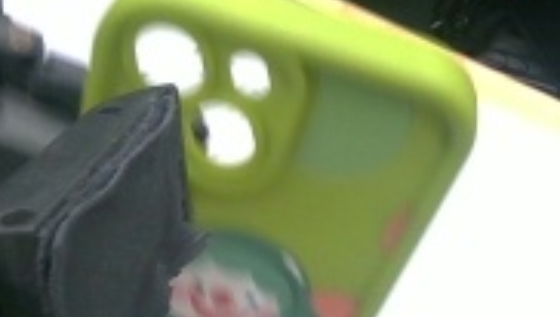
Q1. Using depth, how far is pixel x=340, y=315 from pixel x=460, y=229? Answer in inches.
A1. 8.7 in

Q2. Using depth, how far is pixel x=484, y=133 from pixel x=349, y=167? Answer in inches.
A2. 13.5 in

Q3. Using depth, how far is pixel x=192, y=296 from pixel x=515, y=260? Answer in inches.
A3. 9.3 in

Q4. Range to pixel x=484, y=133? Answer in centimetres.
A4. 44.7 cm

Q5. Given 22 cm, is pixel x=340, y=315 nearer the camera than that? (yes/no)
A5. Yes

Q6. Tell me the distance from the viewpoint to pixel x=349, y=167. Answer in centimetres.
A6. 13.0 cm

